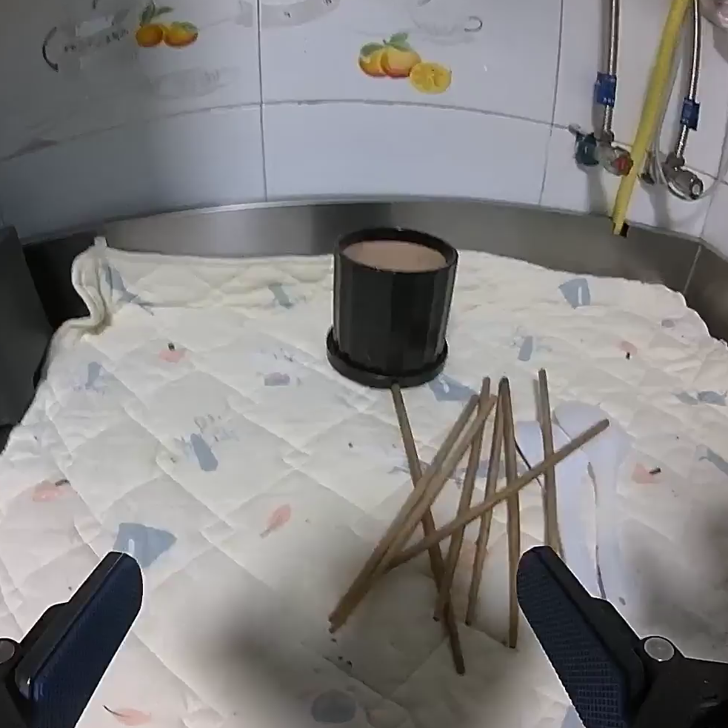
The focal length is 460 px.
Q: I'd like to know the width of the black round holder. Measure in cm.
A: 9.4
Q: What's the z-distance of the black round holder from the camera (cm)?
A: 32.3
